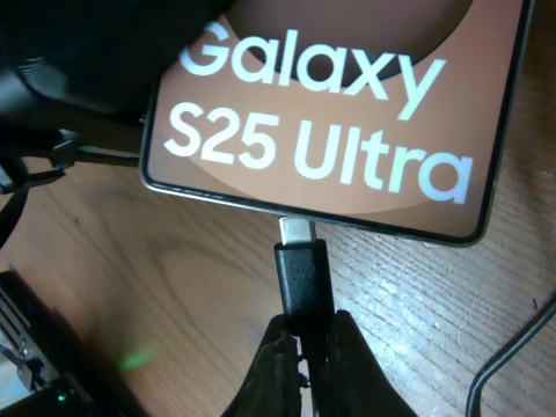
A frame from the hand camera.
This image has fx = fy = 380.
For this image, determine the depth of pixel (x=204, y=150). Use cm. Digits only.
8.2
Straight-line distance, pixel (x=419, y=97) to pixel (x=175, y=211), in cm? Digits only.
24.4
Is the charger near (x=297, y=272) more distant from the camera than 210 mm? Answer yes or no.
No.
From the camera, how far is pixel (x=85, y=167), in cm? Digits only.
35.9
